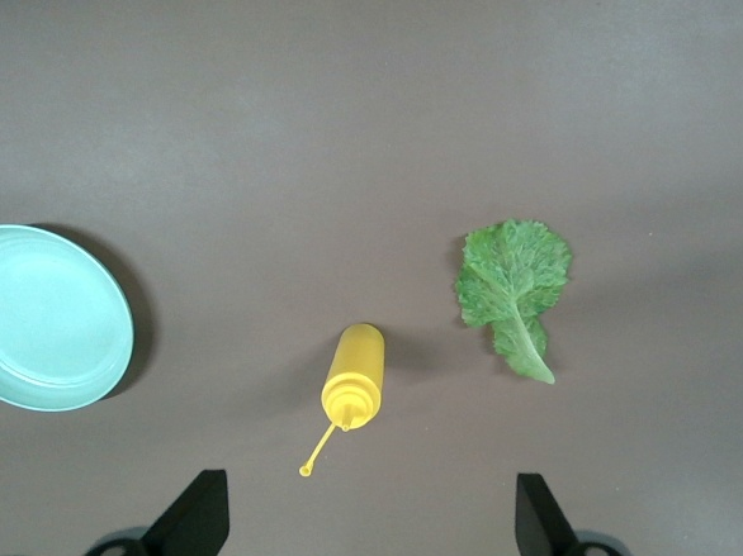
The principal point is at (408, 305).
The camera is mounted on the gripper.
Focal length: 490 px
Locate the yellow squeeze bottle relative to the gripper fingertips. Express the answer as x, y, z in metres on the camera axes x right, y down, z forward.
-0.034, 0.010, 0.218

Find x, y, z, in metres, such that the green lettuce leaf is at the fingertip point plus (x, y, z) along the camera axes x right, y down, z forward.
0.112, -0.086, 0.322

